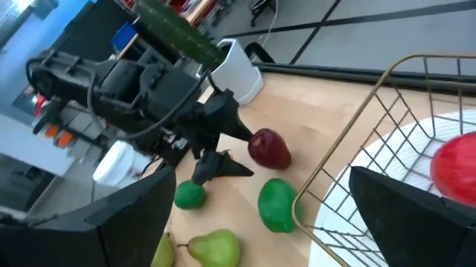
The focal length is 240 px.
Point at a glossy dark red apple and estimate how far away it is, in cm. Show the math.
Pixel: (268, 150)
Edges: (254, 134), (286, 167)
Size in pixels = √((286 − 254)² + (167 − 134)²) = 46 px
Actual size ≈ 8.5 cm
Distance = focal length × actual size / size in pixels = 240 × 8.5 / 46 = 44.3 cm
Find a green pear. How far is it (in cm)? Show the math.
Pixel: (213, 248)
Edges: (187, 248), (239, 248)
Size in pixels = 239 − 187 = 52 px
Actual size ≈ 8.5 cm
Distance = focal length × actual size / size in pixels = 240 × 8.5 / 52 = 39.2 cm
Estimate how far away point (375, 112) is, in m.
0.385
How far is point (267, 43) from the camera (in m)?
2.711
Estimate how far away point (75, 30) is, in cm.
379.9
